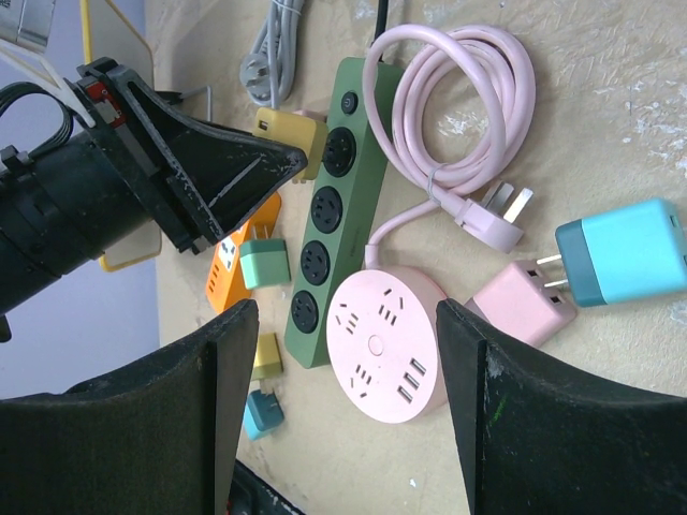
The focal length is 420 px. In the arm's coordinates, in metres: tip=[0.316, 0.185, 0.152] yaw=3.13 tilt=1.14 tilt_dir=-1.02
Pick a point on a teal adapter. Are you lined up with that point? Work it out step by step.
Teal adapter: at (624, 254)
Going straight down, the gripper lands at: (510, 290)
Error right in the picture ≈ 0.054 m
Error up in the picture ≈ 0.019 m
Picture right, in the arm's axes = (cos(yaw), sin(yaw)) = (cos(3.13), sin(3.13)) = (-1.000, 0.012)
Picture up, in the arm's axes = (-sin(yaw), cos(yaw)) = (-0.012, -1.000)
Move = error right × picture right + error up × picture up = 0.054 × (-1.000, 0.012) + 0.019 × (-0.012, -1.000) = (-0.054, -0.018) m
Goal = tip + move = (0.316, 0.185) + (-0.054, -0.018) = (0.262, 0.167) m
Length of the move = √((-0.054)² + (-0.018)²) = 0.057 m
Lined up (within 0.02 m)? 0.057 ≥ 0.02, so no
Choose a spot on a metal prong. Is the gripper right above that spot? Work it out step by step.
Metal prong: at (521, 201)
Going straight down, the gripper lands at: (510, 290)
Error right in the picture ≈ 0.001 m
Error up in the picture ≈ 0.048 m
Picture right, in the arm's axes = (cos(yaw), sin(yaw)) = (cos(3.13), sin(3.13)) = (-1.000, 0.012)
Picture up, in the arm's axes = (-sin(yaw), cos(yaw)) = (-0.012, -1.000)
Move = error right × picture right + error up × picture up = 0.001 × (-1.000, 0.012) + 0.048 × (-0.012, -1.000) = (-0.002, -0.048) m
Goal = tip + move = (0.316, 0.185) + (-0.002, -0.048) = (0.314, 0.137) m
Length of the move = √((-0.002)² + (-0.048)²) = 0.048 m
Lined up (within 0.02 m)? 0.048 ≥ 0.02, so no
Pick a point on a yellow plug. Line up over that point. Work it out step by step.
Yellow plug: at (304, 133)
Going straight down, the gripper lands at: (510, 290)
Error right in the picture ≈ -0.121 m
Error up in the picture ≈ 0.101 m
Picture right, in the arm's axes = (cos(yaw), sin(yaw)) = (cos(3.13), sin(3.13)) = (-1.000, 0.012)
Picture up, in the arm's axes = (-sin(yaw), cos(yaw)) = (-0.012, -1.000)
Move = error right × picture right + error up × picture up = -0.121 × (-1.000, 0.012) + 0.101 × (-0.012, -1.000) = (0.120, -0.102) m
Goal = tip + move = (0.316, 0.185) + (0.120, -0.102) = (0.436, 0.083) m
Length of the move = √(0.120² + (-0.102)²) = 0.157 m
Lined up before moving (within 0.02 m)? 0.157 ≥ 0.02, so no
